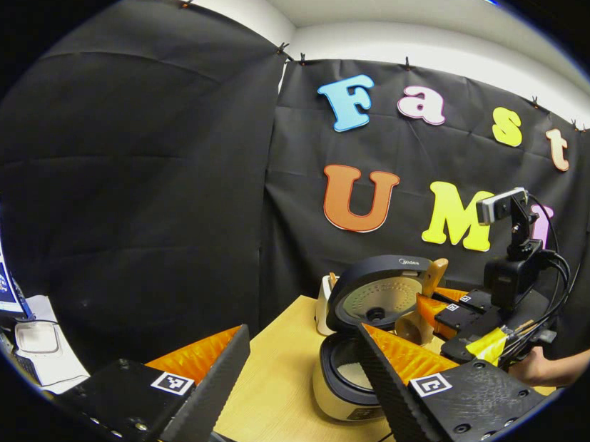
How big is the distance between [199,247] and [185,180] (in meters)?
0.277

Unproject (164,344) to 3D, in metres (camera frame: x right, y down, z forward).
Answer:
(-0.527, 0.537, 0.660)

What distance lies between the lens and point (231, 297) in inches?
36.12

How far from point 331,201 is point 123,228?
0.786m

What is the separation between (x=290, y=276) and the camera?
1.011 metres

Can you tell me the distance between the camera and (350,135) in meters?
0.904

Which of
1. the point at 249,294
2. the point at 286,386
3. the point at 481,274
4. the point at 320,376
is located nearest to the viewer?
the point at 320,376

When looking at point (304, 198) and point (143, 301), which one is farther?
point (304, 198)

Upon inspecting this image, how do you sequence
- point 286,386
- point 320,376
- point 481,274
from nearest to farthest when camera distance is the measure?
point 320,376 → point 286,386 → point 481,274

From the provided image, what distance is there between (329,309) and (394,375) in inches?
13.15

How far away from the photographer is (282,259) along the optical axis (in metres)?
1.017

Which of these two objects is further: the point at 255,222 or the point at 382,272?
the point at 255,222

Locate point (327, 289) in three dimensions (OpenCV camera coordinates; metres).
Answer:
(0.101, 0.246, 0.690)

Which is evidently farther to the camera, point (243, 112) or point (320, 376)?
point (243, 112)

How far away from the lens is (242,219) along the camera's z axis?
3.011 feet

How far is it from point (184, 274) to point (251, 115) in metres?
0.748

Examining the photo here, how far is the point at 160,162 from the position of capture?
2.000 ft

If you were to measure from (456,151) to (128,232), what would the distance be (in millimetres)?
1264

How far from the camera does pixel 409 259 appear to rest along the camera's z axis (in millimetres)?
335

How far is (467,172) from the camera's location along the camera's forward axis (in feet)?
2.440

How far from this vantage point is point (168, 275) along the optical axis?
0.685m

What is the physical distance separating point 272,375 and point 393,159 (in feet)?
3.109

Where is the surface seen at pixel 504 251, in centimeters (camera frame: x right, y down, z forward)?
(88.9, 13.3, 65.7)
